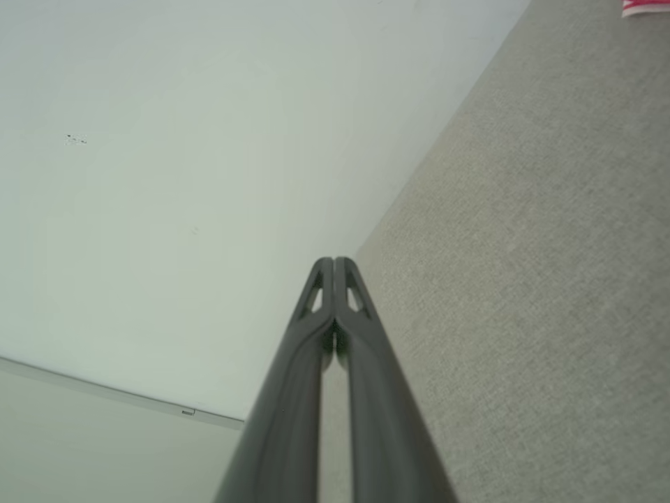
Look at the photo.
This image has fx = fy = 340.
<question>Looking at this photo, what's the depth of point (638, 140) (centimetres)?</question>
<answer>roughly 17.2 centimetres</answer>
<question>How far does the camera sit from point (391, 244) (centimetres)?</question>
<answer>roughly 39.0 centimetres</answer>
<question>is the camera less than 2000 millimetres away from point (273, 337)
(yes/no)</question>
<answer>yes</answer>
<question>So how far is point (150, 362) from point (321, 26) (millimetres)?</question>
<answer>roughly 927 millimetres</answer>
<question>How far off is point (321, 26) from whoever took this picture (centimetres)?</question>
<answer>roughly 51.0 centimetres</answer>
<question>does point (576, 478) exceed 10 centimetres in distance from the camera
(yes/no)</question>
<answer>yes</answer>
